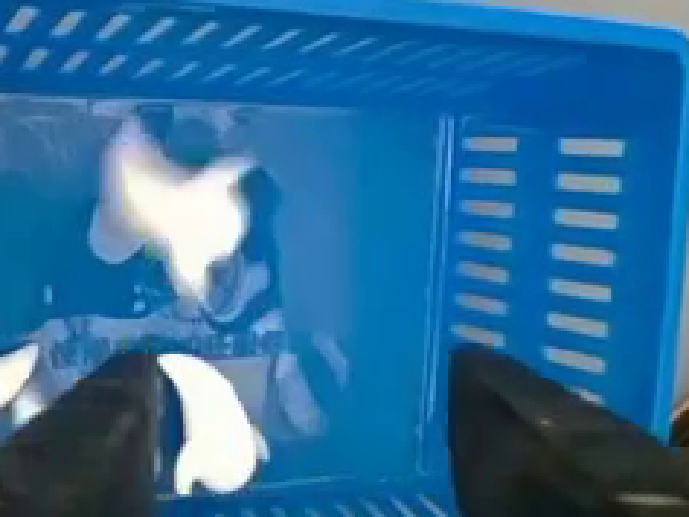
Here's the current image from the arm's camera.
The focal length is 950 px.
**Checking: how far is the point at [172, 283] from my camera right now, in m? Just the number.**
0.193

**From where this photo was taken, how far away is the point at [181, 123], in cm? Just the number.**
19.0

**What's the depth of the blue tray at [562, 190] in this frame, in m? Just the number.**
0.200

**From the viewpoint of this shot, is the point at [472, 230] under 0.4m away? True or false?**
True

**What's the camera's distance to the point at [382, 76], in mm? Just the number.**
183

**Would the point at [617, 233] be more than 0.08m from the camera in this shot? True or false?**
True

